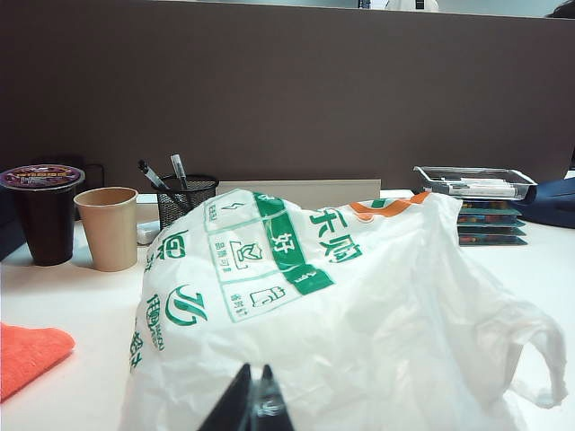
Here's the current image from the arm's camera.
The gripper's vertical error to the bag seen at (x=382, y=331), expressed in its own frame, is 11.4 cm down.
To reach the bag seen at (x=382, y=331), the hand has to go right.
